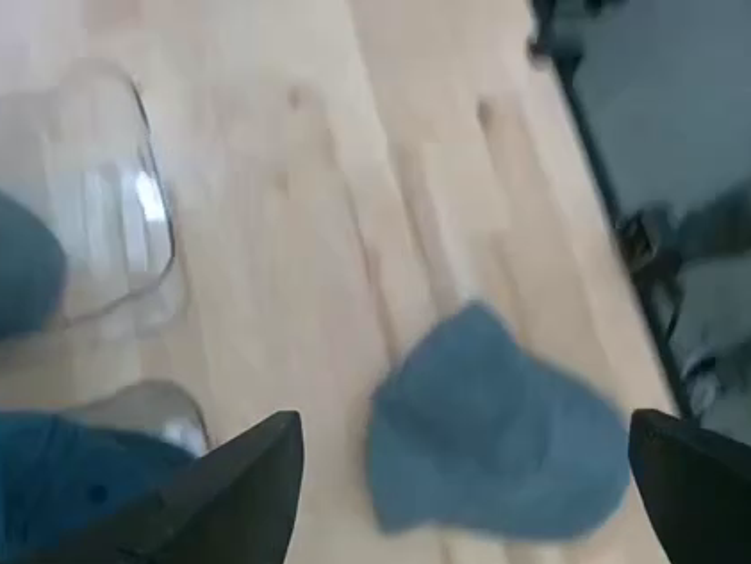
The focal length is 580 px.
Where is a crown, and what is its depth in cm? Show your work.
Pixel: (495, 443)
Edge pixels: (493, 534), (504, 326)
Size in pixels = √((504 - 493)² + (534 - 326)²) = 208 px
Physical size ≈ 15.6 cm
Depth = focal length · physical size / size in pixels = 580 · 15.6 / 208 = 43.5 cm
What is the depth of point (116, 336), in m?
0.440
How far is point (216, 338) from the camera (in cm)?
45.2
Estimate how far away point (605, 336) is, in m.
0.506
